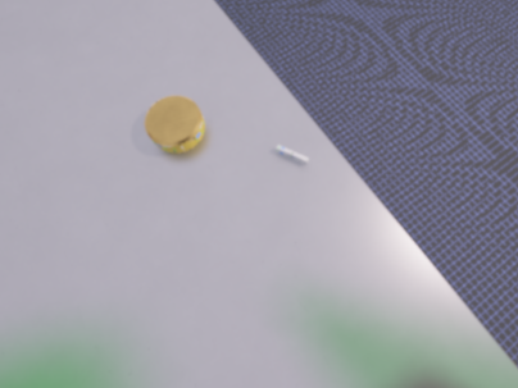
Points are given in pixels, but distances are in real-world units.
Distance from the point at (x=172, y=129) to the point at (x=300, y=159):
19.3 centimeters
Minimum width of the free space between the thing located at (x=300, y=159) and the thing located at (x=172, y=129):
11.6 centimeters
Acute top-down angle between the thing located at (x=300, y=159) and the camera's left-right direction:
27°
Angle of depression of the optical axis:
75°
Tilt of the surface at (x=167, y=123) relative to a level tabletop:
0°
